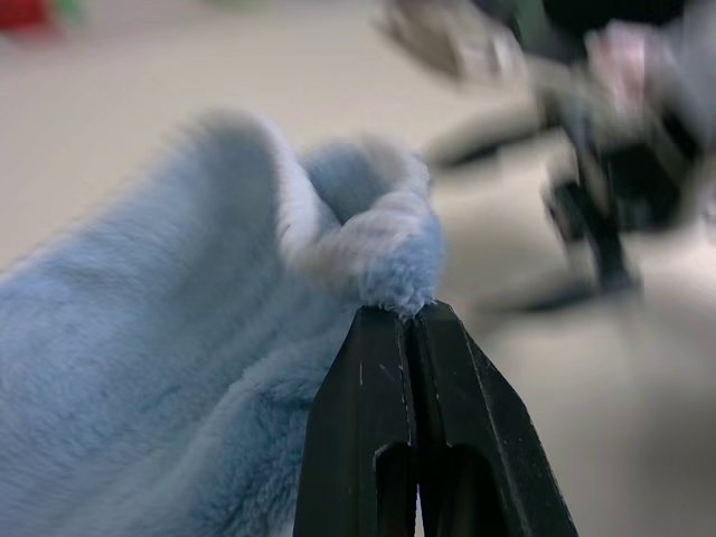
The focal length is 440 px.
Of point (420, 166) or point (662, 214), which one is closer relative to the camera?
point (420, 166)

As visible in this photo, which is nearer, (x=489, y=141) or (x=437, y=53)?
(x=489, y=141)

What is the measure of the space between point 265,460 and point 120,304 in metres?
0.09

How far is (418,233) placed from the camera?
8.6 centimetres

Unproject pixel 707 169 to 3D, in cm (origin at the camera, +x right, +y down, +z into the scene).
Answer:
(13.1, -3.8, 16.3)

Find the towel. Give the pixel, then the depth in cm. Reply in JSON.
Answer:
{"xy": [380, 252], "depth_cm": 8.2}

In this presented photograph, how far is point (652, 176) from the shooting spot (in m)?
0.18

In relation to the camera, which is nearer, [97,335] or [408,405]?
[408,405]

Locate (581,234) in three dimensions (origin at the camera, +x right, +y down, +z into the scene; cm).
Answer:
(10.5, -1.7, 20.7)

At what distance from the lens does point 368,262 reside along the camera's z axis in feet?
0.27

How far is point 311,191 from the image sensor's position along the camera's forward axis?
0.401ft

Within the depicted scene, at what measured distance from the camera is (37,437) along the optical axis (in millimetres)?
128

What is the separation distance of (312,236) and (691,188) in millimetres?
158

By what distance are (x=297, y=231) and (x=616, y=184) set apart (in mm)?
151

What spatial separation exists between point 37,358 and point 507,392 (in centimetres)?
14.0

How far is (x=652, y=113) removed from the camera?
173mm

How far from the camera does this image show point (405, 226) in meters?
0.09

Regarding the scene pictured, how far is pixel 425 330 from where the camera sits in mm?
75
